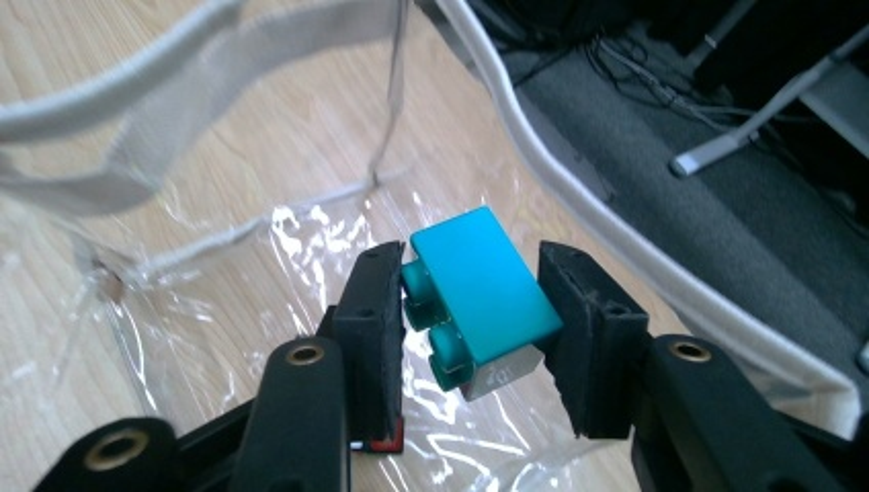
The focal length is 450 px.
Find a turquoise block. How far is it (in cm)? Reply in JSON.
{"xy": [474, 300], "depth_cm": 8.9}
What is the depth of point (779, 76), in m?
1.582
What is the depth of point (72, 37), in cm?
34.5
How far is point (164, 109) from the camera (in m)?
0.151
